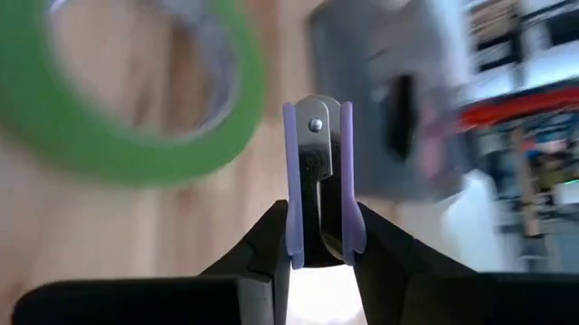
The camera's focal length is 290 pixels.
[request] How far apart, point to point, are the spot at pixel <245, 154> and the purple-handled metal staple remover at <316, 176>? Roughly is fine. Reply in plain English.
[reply] Going straight from the spot at pixel <245, 154> to the purple-handled metal staple remover at <316, 176> covers 5in.
[request] How far apart, point to point, are the spot at pixel <249, 45> and the spot at pixel <489, 92>? Roughly is fine. Reply in plain English.
[reply] Going straight from the spot at pixel <249, 45> to the spot at pixel <489, 92> covers 148in.
[request] How far apart, point to point, are the spot at pixel <393, 246> and the spot at pixel <253, 140>? Roughly is fine. Reply in plain English.
[reply] Going straight from the spot at pixel <393, 246> to the spot at pixel <253, 140> covers 6in.
[request] How far apart, point to point, are the spot at pixel <252, 147> and the spot at pixel <13, 181>? Roughly is fine. Reply in plain English.
[reply] Going straight from the spot at pixel <252, 147> to the spot at pixel <13, 181> covers 5in.
[request] In terms of depth, which comes first from the camera: the purple-handled metal staple remover at <316, 176> or the spot at pixel <252, 147>? Reply in plain English.
[reply] The purple-handled metal staple remover at <316, 176> and the spot at pixel <252, 147> differ in depth, and the closer of them is the purple-handled metal staple remover at <316, 176>.
[request] Find the depth of the spot at pixel <253, 140>. Roughly is fine. Reply in plain English.
[reply] The distance from the camera to the spot at pixel <253, 140> comes out to 8in.
